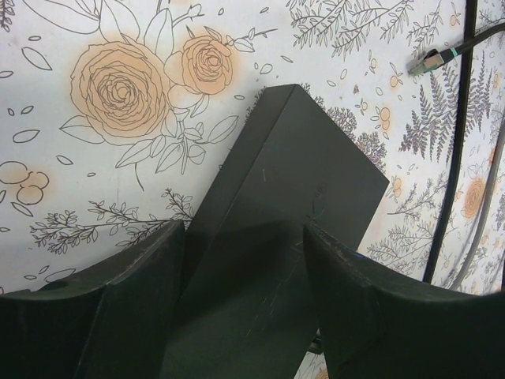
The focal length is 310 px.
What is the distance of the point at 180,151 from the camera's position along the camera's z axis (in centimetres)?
14.5

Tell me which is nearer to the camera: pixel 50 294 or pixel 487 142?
pixel 50 294

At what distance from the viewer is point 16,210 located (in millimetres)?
115

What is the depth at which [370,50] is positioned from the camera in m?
0.201

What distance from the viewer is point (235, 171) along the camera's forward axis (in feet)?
0.474

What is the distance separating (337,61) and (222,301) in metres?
0.153

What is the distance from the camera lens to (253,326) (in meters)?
0.158

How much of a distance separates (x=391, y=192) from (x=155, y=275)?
0.680 feet

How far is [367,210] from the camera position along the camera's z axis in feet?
0.625

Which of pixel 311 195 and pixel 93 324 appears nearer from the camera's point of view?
pixel 93 324

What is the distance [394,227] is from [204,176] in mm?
183

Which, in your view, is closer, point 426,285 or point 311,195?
point 426,285

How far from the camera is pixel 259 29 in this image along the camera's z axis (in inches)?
6.09

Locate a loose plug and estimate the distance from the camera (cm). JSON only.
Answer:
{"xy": [430, 60], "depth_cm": 22.5}

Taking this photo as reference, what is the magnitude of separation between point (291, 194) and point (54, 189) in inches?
4.05

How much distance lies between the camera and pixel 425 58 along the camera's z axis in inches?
9.01

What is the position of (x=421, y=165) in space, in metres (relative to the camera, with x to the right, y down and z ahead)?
(0.150, -0.022, 0.263)

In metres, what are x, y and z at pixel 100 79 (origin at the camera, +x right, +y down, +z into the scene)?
(-0.058, -0.044, 0.121)
